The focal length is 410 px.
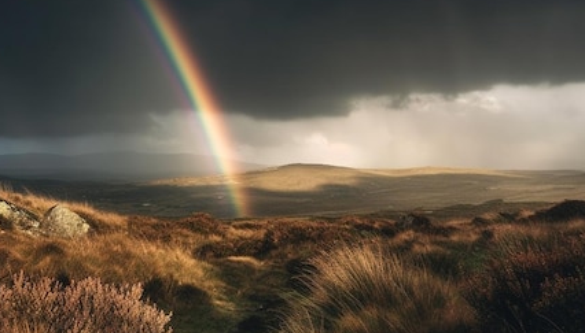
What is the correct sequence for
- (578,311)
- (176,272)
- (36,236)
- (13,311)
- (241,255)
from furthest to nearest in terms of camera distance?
(241,255) > (36,236) > (176,272) > (13,311) > (578,311)

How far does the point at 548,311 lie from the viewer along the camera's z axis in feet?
13.7

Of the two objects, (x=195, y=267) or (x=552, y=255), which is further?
(x=195, y=267)

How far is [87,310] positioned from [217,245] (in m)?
9.50

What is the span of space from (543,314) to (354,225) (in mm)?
17135

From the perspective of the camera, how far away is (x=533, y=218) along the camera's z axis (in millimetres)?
22381

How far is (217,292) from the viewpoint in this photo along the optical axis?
8.87m

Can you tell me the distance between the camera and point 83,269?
7410 millimetres

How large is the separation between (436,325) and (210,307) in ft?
14.9

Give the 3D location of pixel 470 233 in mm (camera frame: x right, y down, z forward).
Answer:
(6610, 2570, 16041)

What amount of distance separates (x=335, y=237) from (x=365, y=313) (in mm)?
10170

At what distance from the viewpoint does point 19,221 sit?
1175 centimetres

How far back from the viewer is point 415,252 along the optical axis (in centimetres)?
1022

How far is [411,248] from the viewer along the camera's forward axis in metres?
11.6

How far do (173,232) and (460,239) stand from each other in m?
10.9

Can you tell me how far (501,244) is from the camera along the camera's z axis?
9.45m

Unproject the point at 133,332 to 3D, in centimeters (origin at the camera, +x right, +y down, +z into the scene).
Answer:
(-201, 211, 499)

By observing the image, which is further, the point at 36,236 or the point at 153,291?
the point at 36,236

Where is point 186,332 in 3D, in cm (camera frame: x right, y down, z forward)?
(-170, 265, 635)

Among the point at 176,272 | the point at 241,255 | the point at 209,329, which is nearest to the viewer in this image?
the point at 209,329

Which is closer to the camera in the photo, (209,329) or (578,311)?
(578,311)

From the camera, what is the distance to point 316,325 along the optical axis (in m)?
5.72

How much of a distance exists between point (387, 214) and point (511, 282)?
49805 mm
